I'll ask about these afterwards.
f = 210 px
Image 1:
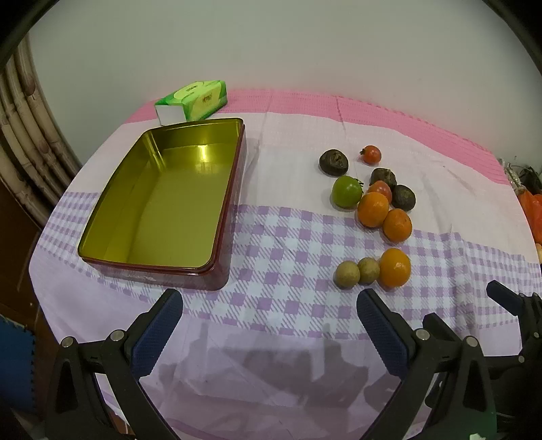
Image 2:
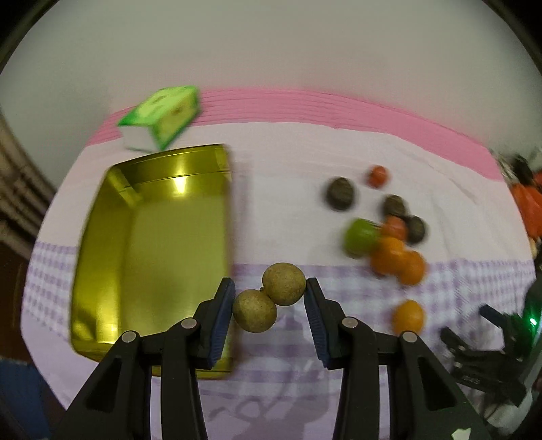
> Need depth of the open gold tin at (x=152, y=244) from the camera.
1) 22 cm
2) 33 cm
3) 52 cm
1) 22 cm
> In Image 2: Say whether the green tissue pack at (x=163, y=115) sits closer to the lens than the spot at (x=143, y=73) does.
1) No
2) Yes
2) Yes
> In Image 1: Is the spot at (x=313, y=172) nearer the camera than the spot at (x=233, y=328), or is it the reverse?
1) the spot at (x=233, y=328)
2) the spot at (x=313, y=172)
1) the spot at (x=233, y=328)
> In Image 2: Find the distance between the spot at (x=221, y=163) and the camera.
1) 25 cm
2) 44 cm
1) 25 cm
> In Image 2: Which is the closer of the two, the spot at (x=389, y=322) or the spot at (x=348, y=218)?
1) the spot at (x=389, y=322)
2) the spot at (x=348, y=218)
1) the spot at (x=389, y=322)
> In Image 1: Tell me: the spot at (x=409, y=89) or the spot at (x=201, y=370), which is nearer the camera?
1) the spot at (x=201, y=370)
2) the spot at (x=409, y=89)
1) the spot at (x=201, y=370)
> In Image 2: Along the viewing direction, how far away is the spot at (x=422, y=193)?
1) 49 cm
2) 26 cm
2) 26 cm
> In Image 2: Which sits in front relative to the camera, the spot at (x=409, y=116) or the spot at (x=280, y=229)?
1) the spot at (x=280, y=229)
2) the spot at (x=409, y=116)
1) the spot at (x=280, y=229)
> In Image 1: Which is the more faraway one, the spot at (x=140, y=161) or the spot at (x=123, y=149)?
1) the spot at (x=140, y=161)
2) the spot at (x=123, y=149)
2) the spot at (x=123, y=149)
